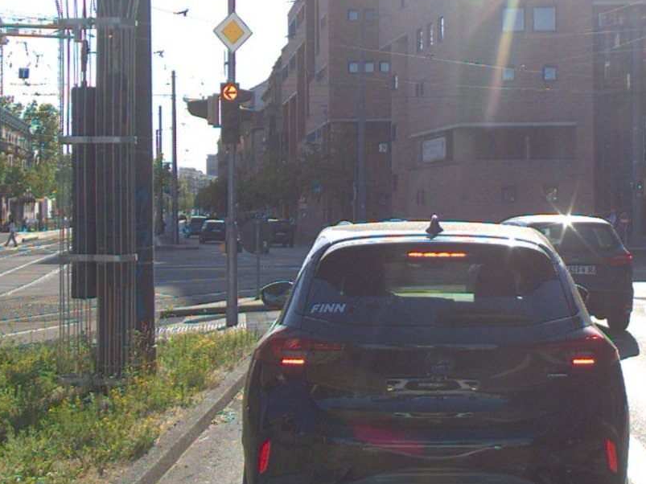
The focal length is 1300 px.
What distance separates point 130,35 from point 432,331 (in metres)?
6.09

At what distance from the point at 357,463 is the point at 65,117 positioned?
6.10 metres

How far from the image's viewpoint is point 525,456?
5.28 m

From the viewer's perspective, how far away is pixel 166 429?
321 inches

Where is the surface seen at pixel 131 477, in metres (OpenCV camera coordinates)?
(-1.03, 1.22, 7.25)

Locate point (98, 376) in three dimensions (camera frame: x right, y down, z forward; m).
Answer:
(-1.79, 1.03, 10.73)

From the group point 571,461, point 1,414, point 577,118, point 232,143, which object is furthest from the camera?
point 577,118

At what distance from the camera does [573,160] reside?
7348 centimetres

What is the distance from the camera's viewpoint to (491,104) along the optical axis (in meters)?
74.0

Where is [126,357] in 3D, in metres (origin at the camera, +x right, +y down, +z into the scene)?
(-1.56, 0.88, 10.69)

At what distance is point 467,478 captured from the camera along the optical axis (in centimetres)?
552

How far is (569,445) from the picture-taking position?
520cm

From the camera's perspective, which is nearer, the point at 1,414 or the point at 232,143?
the point at 1,414

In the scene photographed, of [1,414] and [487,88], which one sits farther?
[487,88]

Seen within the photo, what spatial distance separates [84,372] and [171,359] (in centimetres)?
211

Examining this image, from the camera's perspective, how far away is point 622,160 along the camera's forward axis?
72914 millimetres

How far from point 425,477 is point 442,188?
7350cm

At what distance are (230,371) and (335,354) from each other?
22.0ft

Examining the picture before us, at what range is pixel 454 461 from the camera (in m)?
5.25

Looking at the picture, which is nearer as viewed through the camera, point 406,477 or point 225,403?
point 406,477

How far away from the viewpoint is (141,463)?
7573mm

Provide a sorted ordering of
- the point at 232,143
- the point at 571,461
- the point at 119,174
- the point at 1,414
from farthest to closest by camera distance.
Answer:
the point at 232,143 > the point at 119,174 > the point at 1,414 > the point at 571,461

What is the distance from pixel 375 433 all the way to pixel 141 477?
2.34m
